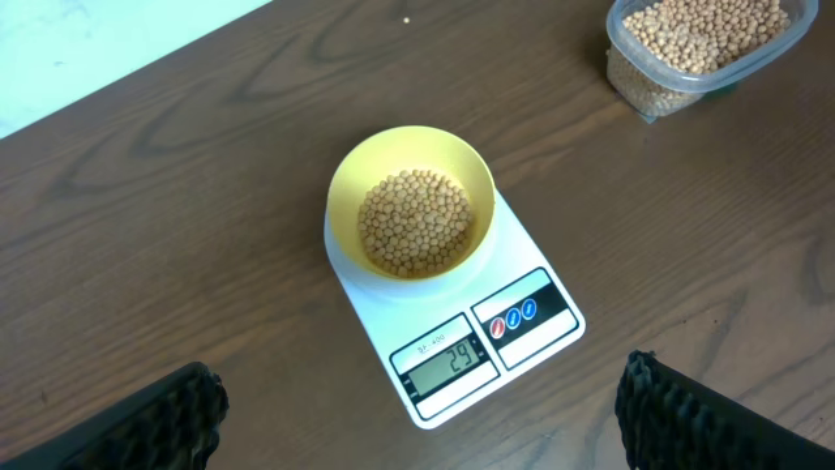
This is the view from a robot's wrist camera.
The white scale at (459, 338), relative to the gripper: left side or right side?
Right
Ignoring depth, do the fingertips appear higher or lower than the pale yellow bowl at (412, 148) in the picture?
Lower
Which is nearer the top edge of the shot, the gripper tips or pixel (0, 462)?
The gripper tips
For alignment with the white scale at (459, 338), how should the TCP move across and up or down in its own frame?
0.030 m right, then 0.142 m down
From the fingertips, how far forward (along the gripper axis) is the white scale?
About 0.187 m
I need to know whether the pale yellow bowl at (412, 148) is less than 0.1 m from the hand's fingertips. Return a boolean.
False
